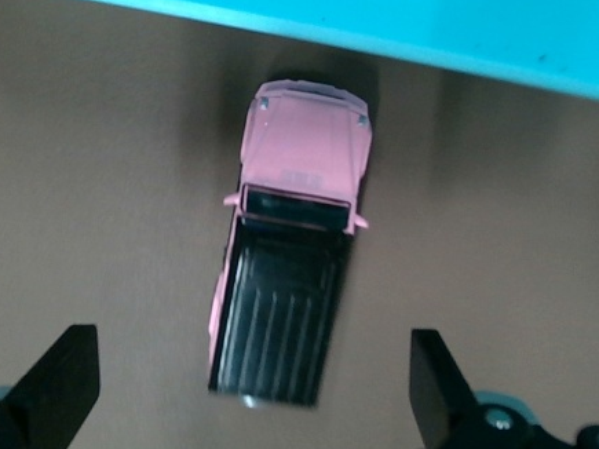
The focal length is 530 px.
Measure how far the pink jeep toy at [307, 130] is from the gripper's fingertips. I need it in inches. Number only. 3.2
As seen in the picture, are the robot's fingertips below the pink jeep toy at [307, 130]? yes
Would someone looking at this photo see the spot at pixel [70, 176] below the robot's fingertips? no
